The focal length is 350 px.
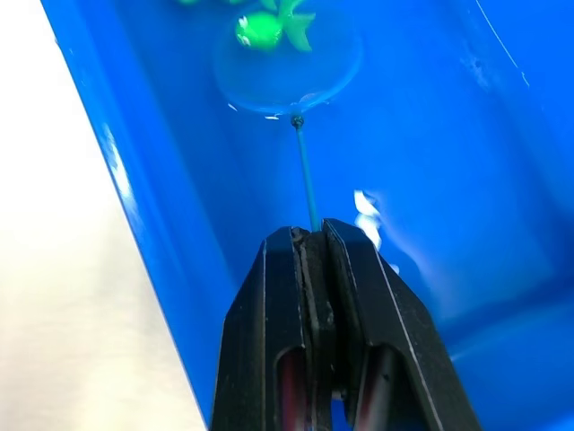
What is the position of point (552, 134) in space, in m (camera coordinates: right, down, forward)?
(0.122, -0.036, 0.160)

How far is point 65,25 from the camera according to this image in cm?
10.9

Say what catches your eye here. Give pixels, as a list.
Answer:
- small round scoop net (287,63)

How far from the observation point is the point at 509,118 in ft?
0.552

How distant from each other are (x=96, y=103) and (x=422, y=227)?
13.6 cm

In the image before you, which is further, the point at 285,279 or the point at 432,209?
the point at 432,209

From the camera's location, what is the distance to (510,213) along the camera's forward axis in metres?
0.159

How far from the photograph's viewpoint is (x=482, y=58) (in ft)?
0.573

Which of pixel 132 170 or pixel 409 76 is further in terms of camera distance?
pixel 409 76

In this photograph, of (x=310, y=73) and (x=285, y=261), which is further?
(x=310, y=73)

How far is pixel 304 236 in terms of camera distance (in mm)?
82

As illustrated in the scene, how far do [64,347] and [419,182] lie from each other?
0.624 feet

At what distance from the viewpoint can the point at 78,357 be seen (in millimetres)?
170

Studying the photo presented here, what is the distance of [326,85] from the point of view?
153mm

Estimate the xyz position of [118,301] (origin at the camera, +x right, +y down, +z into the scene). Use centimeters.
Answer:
(-8.4, 4.4, 17.5)

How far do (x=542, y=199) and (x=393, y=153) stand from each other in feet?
0.231

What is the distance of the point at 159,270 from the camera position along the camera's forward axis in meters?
0.096

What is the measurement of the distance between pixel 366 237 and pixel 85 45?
10.6 centimetres
